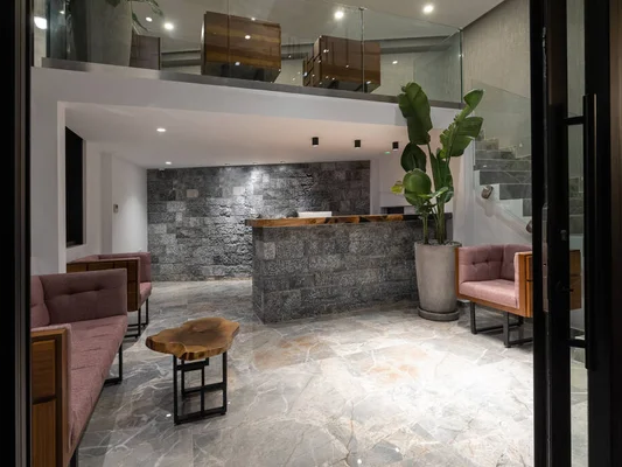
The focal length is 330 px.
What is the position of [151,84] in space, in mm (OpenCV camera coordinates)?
(-1554, -1444, 3156)

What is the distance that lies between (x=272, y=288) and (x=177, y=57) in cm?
277

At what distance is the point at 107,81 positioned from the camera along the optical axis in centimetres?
301

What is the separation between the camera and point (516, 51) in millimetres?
4467

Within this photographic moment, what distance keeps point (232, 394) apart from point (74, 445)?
111 centimetres

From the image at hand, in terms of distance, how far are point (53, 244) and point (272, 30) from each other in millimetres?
3243

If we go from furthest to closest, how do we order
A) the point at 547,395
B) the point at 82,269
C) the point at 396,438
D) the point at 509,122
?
the point at 509,122 > the point at 82,269 > the point at 396,438 > the point at 547,395

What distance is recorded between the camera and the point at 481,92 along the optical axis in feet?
11.3

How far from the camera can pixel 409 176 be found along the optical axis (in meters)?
3.76

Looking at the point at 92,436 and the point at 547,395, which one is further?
the point at 92,436

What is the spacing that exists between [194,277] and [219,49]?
14.8ft

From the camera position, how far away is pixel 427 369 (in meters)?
2.67

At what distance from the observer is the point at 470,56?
531 cm

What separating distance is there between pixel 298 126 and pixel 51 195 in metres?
2.61

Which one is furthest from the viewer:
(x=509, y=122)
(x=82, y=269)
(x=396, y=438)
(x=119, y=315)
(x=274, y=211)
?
(x=274, y=211)

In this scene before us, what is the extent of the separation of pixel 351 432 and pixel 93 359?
1477 mm

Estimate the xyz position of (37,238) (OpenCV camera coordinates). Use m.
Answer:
(-2.42, 0.05, 2.86)

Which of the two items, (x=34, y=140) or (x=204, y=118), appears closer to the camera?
(x=34, y=140)

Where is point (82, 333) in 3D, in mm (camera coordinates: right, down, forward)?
(-1479, 644, 2091)

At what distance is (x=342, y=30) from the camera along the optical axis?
426 centimetres

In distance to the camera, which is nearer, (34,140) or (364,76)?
(34,140)

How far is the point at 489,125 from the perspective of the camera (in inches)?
158

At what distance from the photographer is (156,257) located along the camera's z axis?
664 cm
